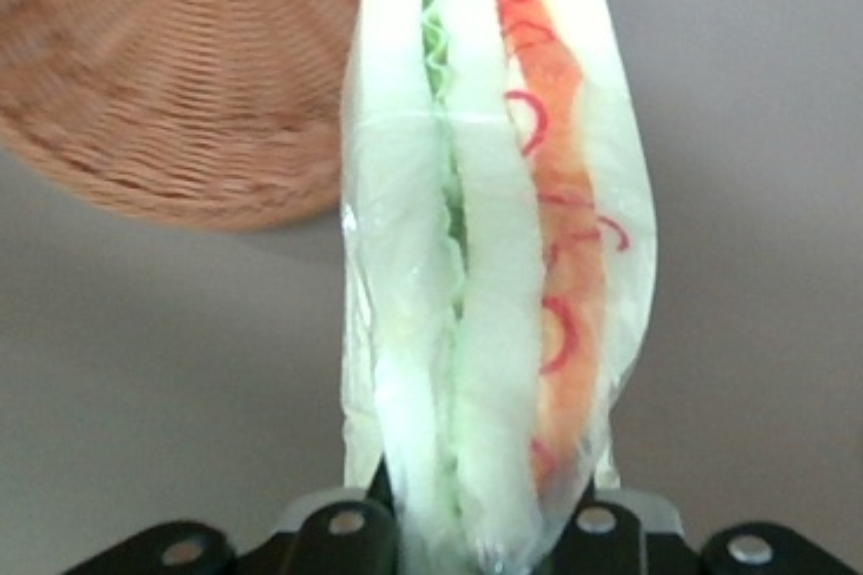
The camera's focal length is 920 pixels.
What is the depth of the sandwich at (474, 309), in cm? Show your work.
Physical size ≈ 4.7 cm
Endpoints: (347, 309), (649, 309)
Apparent size = 649 − 347 = 302 px
Depth = focal length × physical size / apparent size = 920 × 4.7 / 302 = 14.3 cm
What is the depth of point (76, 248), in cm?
49.5
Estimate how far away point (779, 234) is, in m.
0.458
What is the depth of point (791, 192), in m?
0.453
